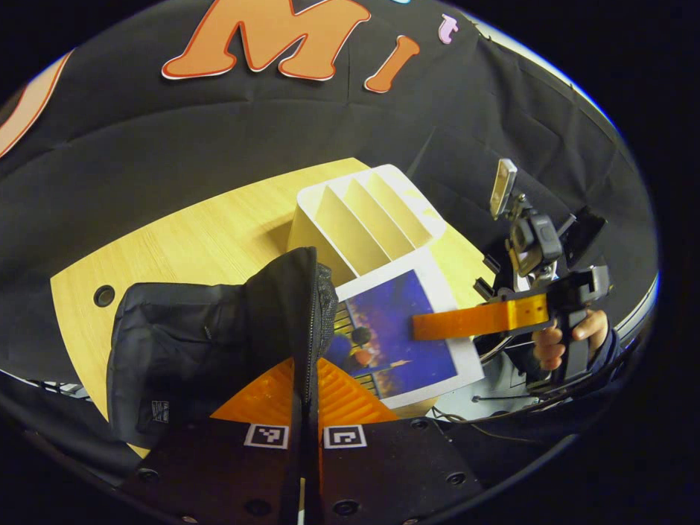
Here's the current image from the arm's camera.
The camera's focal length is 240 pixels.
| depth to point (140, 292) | 28.3 centimetres |
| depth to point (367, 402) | 8.9 centimetres |
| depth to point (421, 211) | 58.5 centimetres |
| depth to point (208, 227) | 49.5 centimetres |
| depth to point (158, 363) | 23.9 centimetres |
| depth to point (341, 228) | 46.0 centimetres |
